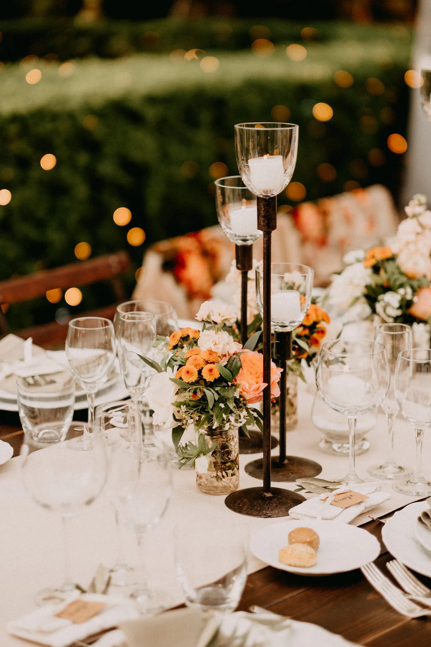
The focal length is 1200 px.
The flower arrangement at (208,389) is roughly 17.7 centimeters across.
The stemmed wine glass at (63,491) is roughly 8.5 centimeters across.
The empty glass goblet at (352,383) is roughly 10.0 centimeters across.
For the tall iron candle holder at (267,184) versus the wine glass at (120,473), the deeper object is the tall iron candle holder.
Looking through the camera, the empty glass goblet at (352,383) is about 164.8 centimeters away.
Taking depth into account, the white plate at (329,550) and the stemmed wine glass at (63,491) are 35.7 centimeters apart.
